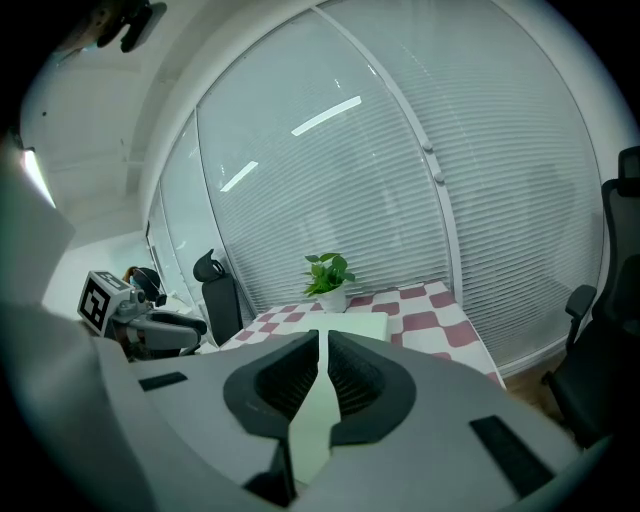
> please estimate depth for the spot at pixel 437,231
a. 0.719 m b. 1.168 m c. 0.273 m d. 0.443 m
d.
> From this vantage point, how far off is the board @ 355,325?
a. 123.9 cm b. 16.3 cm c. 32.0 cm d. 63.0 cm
c.
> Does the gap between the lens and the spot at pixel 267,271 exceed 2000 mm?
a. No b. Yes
a.
